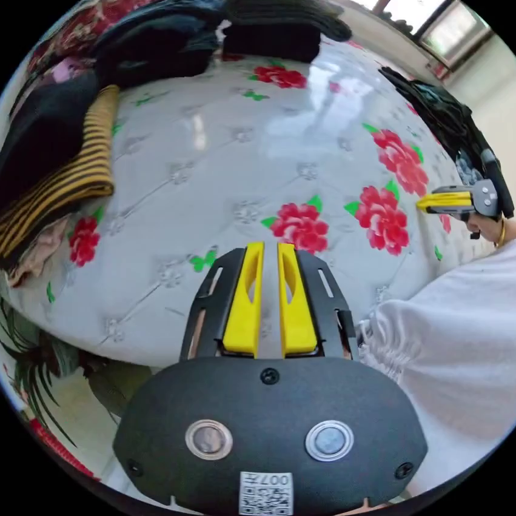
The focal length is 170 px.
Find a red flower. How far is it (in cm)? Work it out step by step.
Location: (300, 227)
Edge pixels: (277, 216), (327, 234)
Size in the image = sqrt((327 - 277)^2 + (234 - 216)^2) = 53 px
Physical size: about 8.8 cm
Depth = focal length * physical size / size in the image = 170 * 8.8 / 53 = 28.2 cm
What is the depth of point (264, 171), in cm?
28.1
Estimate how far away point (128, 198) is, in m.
0.225
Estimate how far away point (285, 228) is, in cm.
26.7
